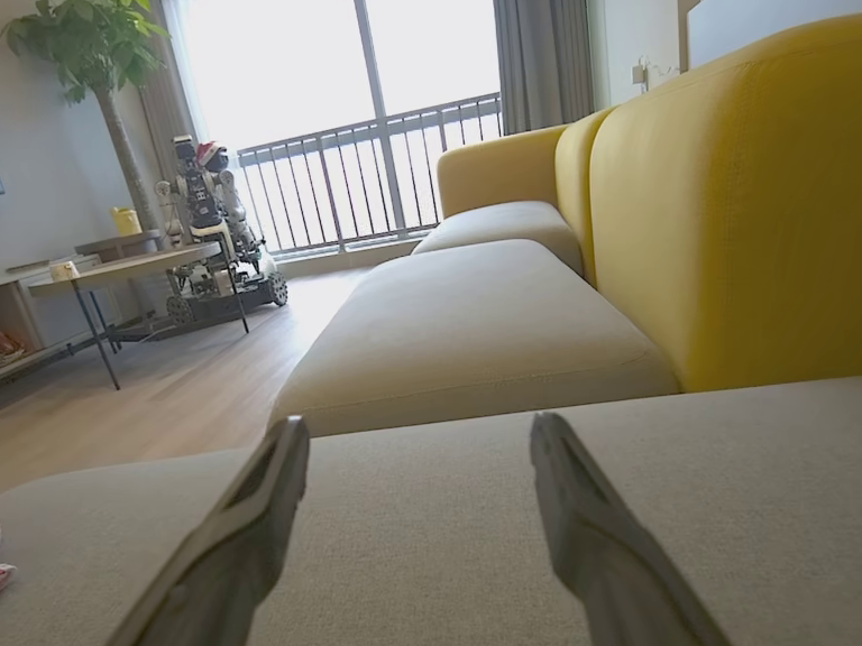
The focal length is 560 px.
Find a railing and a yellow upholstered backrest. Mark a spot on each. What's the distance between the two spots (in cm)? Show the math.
Railing: pixel (337, 184), depth ≈ 360.1 cm
Yellow upholstered backrest: pixel (810, 169), depth ≈ 51.4 cm
Difference across the image ≈ 118.8 cm
Depth difference = 360.1 − 51.4 = 308.7 cm
Total distance = √(difference across the image² + depth difference²) = √(118.8² + 308.7²) = 330.8 cm
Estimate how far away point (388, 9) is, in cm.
326.2
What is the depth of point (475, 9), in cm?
314.6
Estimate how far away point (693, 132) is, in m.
0.613
